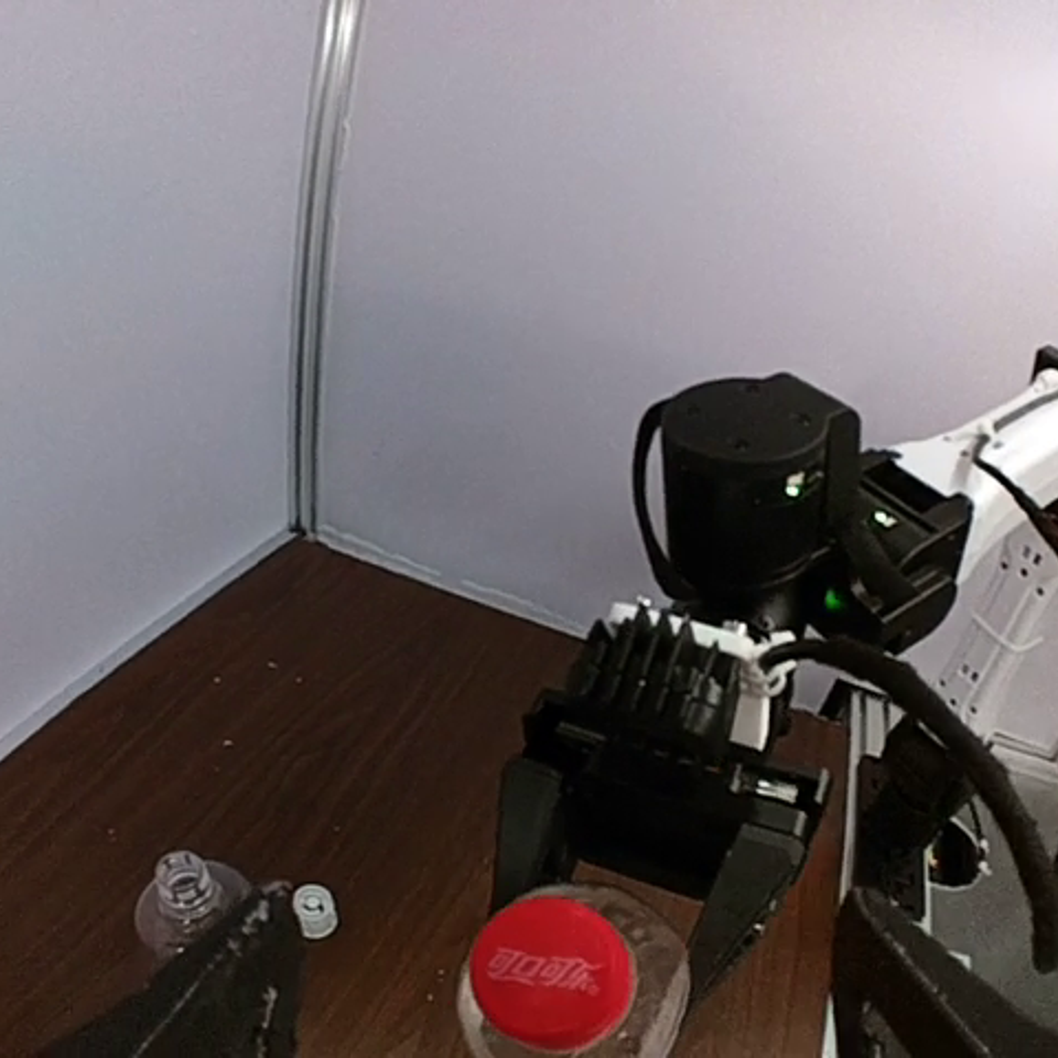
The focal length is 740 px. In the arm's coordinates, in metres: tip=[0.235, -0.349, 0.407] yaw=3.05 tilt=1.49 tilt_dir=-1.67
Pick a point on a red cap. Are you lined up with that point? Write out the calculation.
Red cap: at (552, 968)
Going straight down, the gripper lands at: (539, 1026)
Gap right in the image ≈ 0.002 m
Gap up in the image ≈ 0.012 m
Image right, in the arm's axes = (cos(yaw), sin(yaw)) = (cos(3.05), sin(3.05)) = (-0.996, 0.091)
Image up, in the arm's axes = (-sin(yaw), cos(yaw)) = (-0.091, -0.996)
Move = gap right × image right + gap up × image up = 0.002 × (-0.996, 0.091) + 0.012 × (-0.091, -0.996) = (-0.003, -0.012) m
New position = tip + move = (0.235, -0.349) + (-0.003, -0.012) = (0.232, -0.361) m
Distance to move = √((-0.003)² + (-0.012)²) = 0.012 m
Lined up (within 0.02 m)? 0.012 < 0.02, so yes
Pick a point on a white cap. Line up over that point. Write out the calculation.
White cap: at (311, 902)
Going straight down, the gripper lands at: (539, 1026)
Gap right in the image ≈ -0.127 m
Gap up in the image ≈ 0.224 m
Image right, in the arm's axes = (cos(yaw), sin(yaw)) = (cos(3.05), sin(3.05)) = (-0.996, 0.091)
Image up, in the arm's axes = (-sin(yaw), cos(yaw)) = (-0.091, -0.996)
Move = gap right × image right + gap up × image up = -0.127 × (-0.996, 0.091) + 0.224 × (-0.091, -0.996) = (0.106, -0.235) m
New position = tip + move = (0.235, -0.349) + (0.106, -0.235) = (0.341, -0.584) m
Distance to move = √(0.106² + (-0.235)²) = 0.258 m
Lined up to begin with (within 0.02 m)? 0.258 ≥ 0.02, so no
